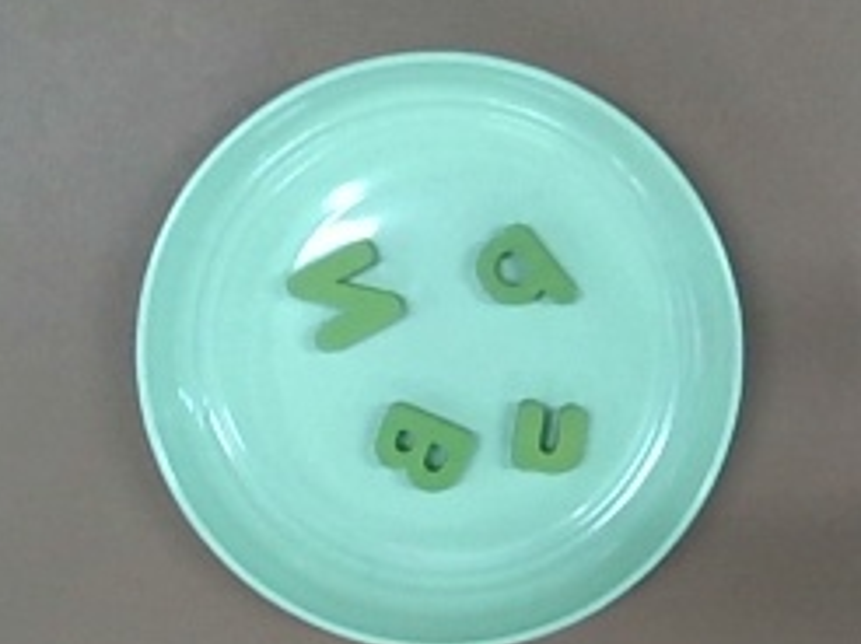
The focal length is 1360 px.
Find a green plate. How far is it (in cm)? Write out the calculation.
Location: (442, 320)
Edge pixels: (138, 351), (740, 351)
Span in the image = 740 − 138 = 602 px
True span ≈ 19.8 cm
Distance = focal length × true span ÷ span in the image = 1360 × 19.8 ÷ 602 = 44.7 cm
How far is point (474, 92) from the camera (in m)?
0.45
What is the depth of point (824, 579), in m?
0.50
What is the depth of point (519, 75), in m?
0.43
